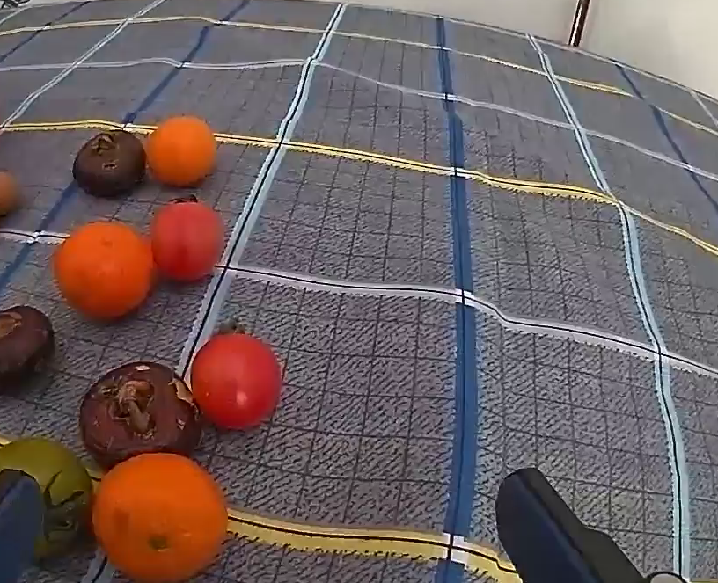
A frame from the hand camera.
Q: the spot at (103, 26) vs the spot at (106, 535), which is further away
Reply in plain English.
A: That would be the spot at (103, 26).
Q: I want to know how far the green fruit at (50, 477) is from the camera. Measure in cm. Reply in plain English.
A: I'd estimate 13.0 centimeters.
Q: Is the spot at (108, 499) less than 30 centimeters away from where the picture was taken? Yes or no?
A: Yes
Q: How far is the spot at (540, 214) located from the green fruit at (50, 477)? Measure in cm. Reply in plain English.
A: Roughly 26.5 centimeters in a straight line.
